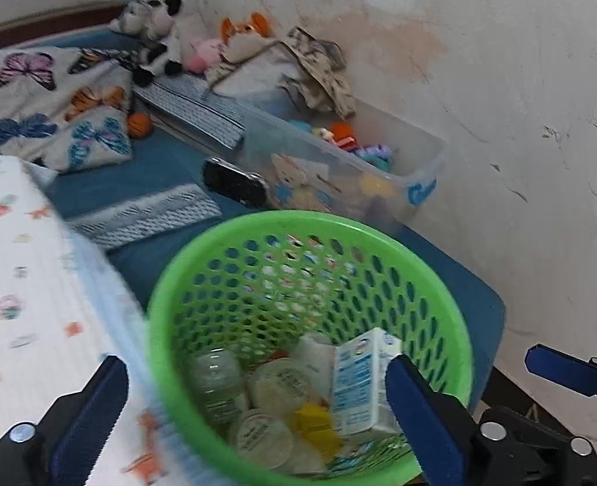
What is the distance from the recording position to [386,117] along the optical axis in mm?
853

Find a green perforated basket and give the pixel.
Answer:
(458, 333)

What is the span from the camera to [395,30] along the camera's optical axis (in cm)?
73.8

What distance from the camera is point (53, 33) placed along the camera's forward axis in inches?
39.51

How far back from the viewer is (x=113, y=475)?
155 mm

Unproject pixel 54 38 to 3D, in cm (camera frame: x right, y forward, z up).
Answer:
(-85.3, 91.6, 77.5)

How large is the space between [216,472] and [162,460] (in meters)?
0.034

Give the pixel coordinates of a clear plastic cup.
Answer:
(218,379)

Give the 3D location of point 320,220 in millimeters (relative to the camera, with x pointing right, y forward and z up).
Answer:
(23, 367, 23)

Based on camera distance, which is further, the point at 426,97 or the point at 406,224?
the point at 406,224

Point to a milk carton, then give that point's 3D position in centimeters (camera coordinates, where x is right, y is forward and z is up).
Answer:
(363, 385), at (6.4, 31.8, -13.4)

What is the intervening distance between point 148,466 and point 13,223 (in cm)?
28.6

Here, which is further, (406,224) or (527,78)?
(406,224)

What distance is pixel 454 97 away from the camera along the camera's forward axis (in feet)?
2.386

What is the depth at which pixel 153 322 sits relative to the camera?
236 mm

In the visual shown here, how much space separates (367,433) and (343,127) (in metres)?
0.772

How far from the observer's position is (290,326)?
45.3cm

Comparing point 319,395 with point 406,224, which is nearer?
point 319,395

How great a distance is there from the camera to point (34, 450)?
52 mm

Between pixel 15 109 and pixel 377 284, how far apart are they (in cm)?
106.7
